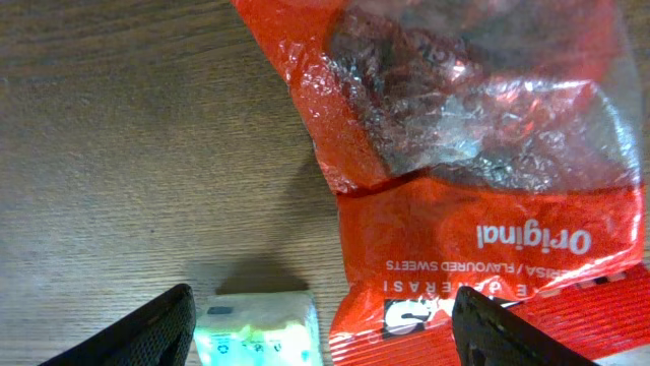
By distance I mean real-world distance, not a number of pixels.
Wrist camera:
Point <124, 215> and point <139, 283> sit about 3.7 centimetres from each other.
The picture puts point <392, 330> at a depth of 11.5 centimetres.
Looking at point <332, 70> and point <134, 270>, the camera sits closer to point <332, 70>.
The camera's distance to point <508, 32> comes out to 10.3 centimetres.
